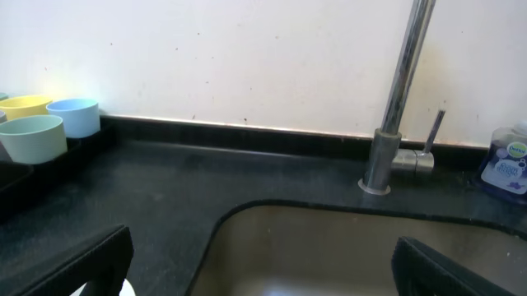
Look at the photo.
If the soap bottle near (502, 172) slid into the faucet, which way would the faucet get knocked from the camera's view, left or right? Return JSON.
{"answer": "left"}
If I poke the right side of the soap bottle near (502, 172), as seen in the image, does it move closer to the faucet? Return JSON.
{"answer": "yes"}
